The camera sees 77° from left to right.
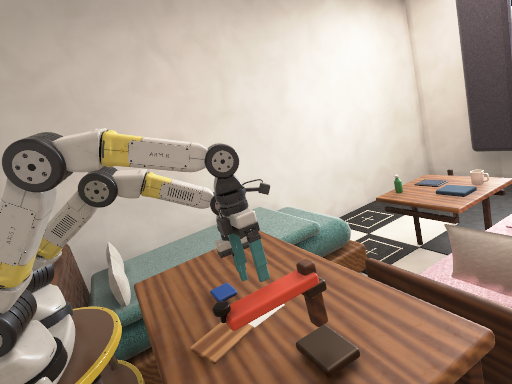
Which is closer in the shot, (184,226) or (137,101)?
(137,101)

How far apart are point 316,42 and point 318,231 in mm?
2204

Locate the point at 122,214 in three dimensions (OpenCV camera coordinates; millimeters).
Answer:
(-1136, 191, 2744)

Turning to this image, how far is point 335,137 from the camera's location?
3.683 metres

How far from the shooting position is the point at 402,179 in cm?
423.5

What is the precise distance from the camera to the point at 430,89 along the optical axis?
405.5 cm

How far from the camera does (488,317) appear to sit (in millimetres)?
1008

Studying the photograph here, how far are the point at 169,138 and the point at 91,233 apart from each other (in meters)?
1.026

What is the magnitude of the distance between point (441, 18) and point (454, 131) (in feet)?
4.292

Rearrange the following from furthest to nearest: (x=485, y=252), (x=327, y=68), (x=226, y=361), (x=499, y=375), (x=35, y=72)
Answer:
(x=327, y=68), (x=35, y=72), (x=485, y=252), (x=499, y=375), (x=226, y=361)

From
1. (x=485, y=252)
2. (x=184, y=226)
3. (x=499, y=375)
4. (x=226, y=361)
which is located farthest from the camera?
(x=184, y=226)

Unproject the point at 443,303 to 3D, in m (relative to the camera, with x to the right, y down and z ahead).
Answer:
(0.665, 0.396, 1.144)

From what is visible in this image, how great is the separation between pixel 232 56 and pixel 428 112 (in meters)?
2.715

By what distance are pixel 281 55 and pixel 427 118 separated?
2.234 m

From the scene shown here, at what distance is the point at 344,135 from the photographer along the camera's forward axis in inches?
147.19

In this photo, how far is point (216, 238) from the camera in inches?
101.40

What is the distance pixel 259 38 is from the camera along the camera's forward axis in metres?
3.161

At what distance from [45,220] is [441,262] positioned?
1705 mm

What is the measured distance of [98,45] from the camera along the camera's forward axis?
2.555 meters

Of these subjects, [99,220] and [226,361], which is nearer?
[226,361]

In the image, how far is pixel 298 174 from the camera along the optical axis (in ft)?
11.492

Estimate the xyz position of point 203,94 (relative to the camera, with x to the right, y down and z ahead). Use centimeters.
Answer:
(-48.2, -89.6, 296.3)
